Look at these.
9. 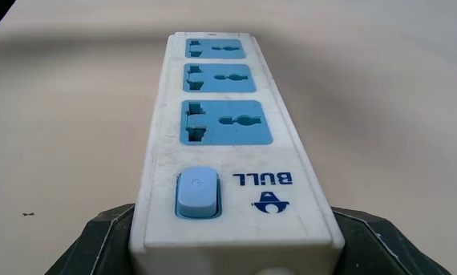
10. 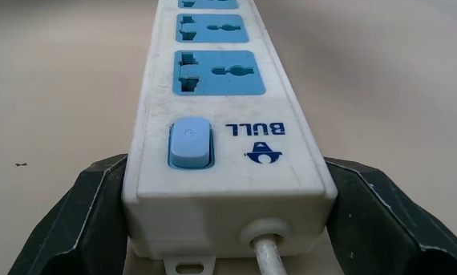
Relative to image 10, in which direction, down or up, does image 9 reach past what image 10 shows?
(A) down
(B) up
B

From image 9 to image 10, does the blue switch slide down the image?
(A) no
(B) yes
A

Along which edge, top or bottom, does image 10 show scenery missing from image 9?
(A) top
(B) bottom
B

